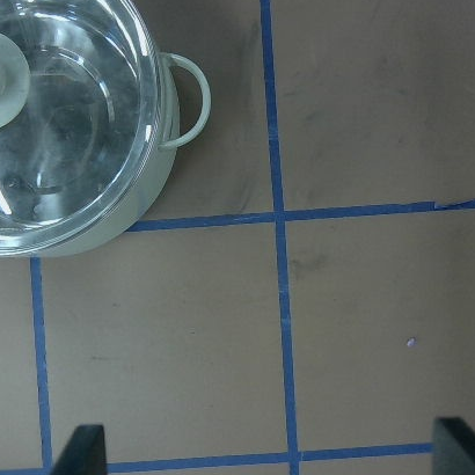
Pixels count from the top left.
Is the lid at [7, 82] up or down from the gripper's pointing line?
Up.

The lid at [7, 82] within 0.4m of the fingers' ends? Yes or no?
Yes.

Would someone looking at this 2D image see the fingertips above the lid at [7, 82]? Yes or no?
No.

